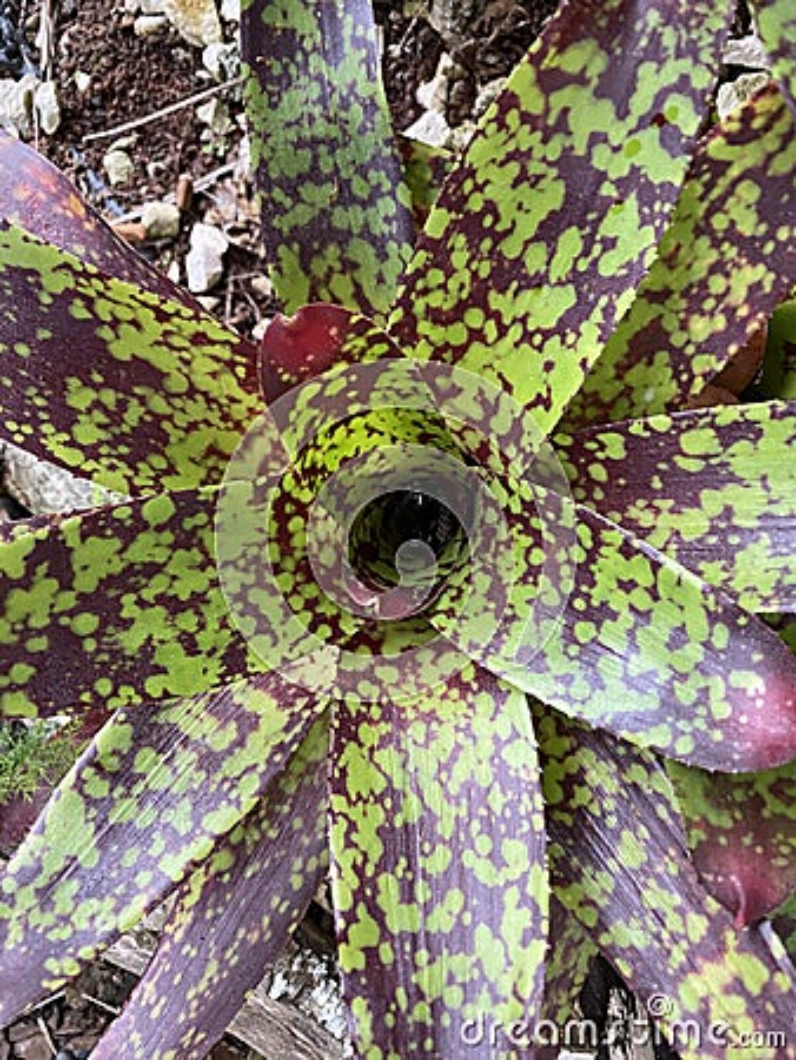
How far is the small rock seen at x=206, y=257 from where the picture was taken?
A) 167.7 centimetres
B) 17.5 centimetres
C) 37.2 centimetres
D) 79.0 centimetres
D
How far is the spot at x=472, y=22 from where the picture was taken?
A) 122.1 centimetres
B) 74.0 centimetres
B
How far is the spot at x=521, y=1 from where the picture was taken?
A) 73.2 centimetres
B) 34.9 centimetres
A
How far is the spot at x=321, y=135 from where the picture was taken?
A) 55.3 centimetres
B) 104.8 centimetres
A
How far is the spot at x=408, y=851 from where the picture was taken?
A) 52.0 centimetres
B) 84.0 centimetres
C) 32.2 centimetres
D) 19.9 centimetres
A
